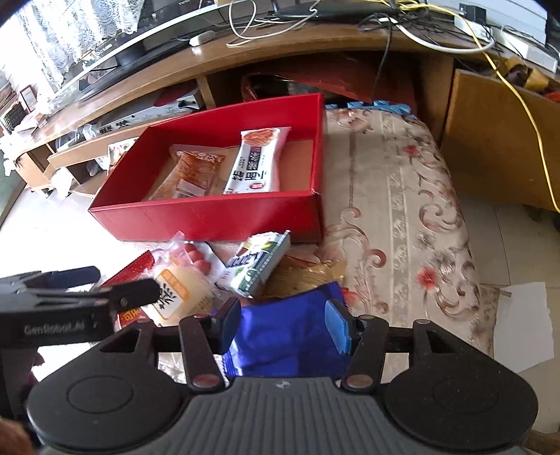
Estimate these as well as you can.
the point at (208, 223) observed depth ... 9.7 inches
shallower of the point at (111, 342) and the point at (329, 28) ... The point at (111, 342)
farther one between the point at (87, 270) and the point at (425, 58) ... The point at (425, 58)
